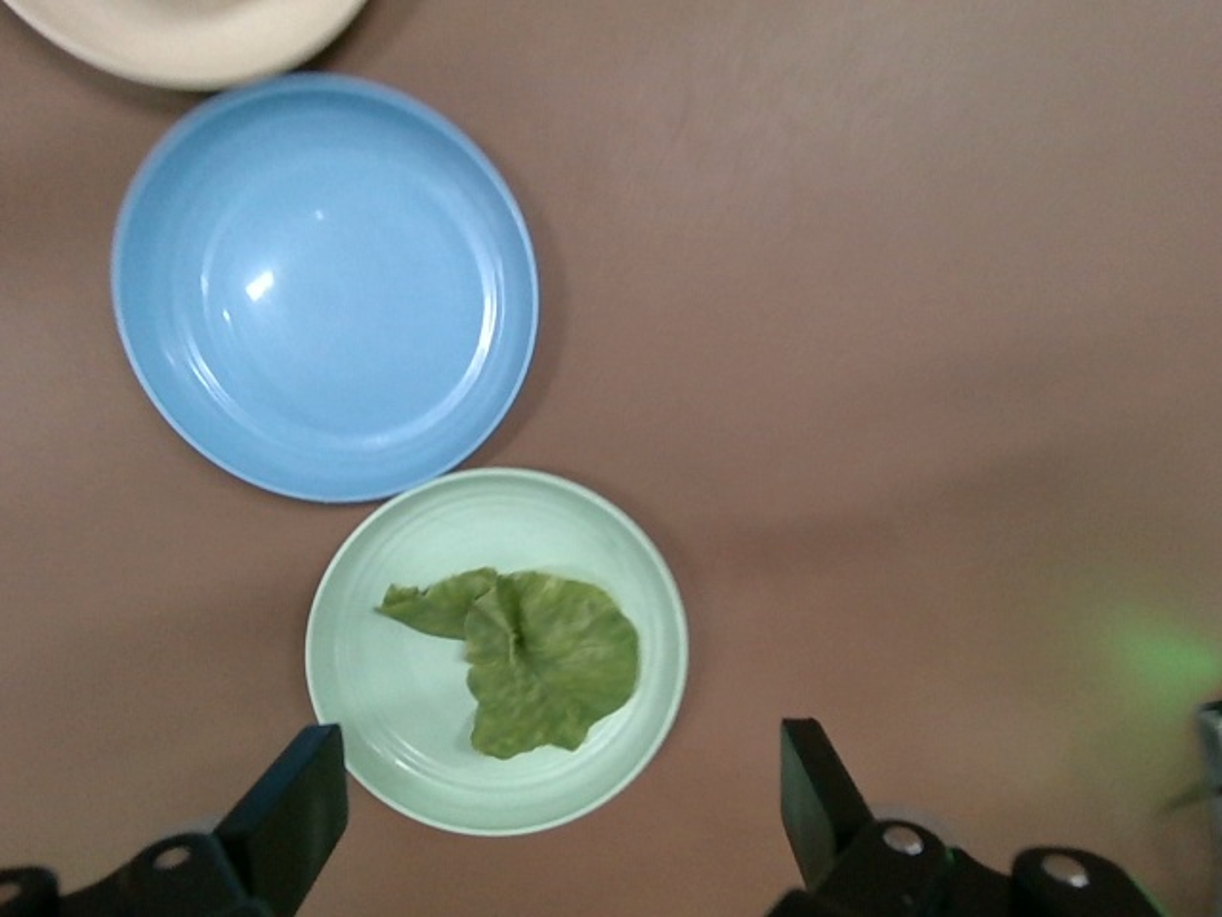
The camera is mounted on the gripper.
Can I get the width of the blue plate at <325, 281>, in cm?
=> 19.0
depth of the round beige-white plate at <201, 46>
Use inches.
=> 12.8
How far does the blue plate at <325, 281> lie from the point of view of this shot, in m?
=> 0.350
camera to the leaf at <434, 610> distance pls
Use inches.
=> 14.4
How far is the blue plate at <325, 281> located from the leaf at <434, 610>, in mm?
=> 167
